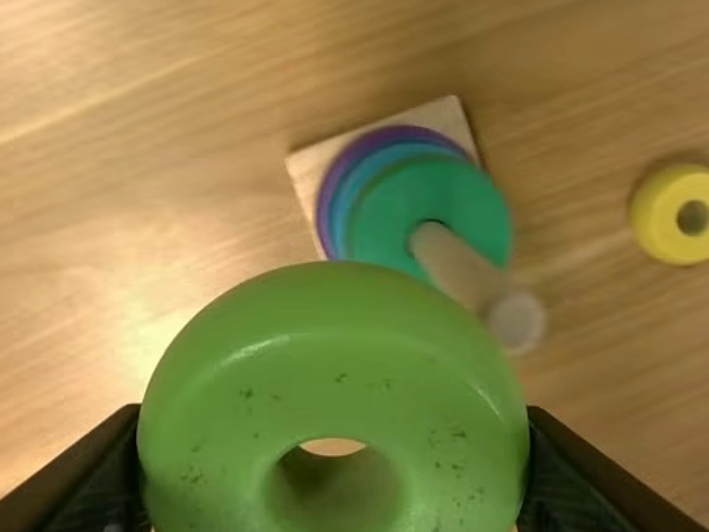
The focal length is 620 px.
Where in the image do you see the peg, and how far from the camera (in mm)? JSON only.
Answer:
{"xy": [459, 266], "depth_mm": 157}

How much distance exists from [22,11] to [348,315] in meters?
0.274

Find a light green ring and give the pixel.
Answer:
(331,345)

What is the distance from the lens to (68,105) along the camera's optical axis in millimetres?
282

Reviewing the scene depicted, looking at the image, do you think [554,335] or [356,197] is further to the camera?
[554,335]

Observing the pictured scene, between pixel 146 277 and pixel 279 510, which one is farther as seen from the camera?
pixel 146 277

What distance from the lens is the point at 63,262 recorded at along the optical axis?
299mm

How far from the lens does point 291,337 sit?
0.263 ft

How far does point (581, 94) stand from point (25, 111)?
0.270m

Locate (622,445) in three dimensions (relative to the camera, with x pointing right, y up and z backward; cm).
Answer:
(14.6, -9.7, -34.7)

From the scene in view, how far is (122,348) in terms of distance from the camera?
1.021 feet

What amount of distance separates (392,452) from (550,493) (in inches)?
0.81

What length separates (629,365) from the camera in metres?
0.337

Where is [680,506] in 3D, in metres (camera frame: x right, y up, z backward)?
(0.182, -0.134, -0.359)

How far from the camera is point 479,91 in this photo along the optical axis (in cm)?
29.8

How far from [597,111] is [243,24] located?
7.01 inches

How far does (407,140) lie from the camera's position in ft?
0.802

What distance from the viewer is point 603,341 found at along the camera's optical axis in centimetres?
33.3
